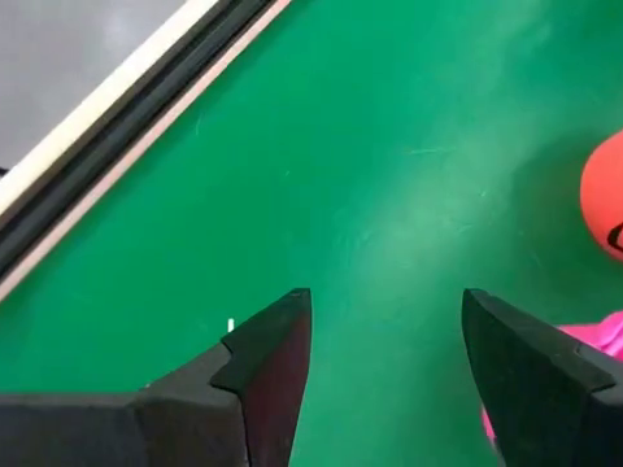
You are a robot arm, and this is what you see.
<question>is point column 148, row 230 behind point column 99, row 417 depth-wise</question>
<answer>Yep</answer>
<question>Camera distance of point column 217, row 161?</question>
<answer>29.8 centimetres</answer>
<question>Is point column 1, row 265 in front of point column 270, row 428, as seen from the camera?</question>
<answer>Nope</answer>
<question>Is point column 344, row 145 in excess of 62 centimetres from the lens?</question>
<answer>Nope</answer>
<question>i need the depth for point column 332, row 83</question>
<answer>30.9 centimetres</answer>
